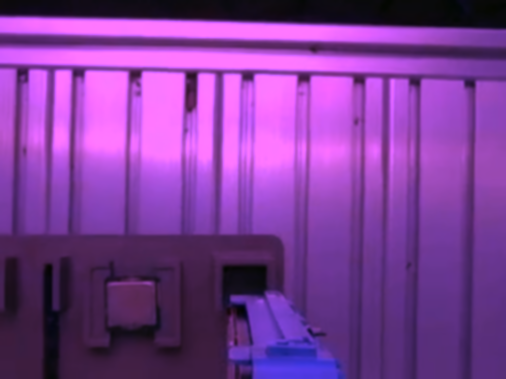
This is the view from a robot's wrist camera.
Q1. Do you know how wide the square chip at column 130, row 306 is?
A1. Measured across, the square chip at column 130, row 306 comes to 34 millimeters.

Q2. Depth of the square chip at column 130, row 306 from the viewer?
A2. Relative to the camera, the square chip at column 130, row 306 sits at a depth of 420 millimeters.

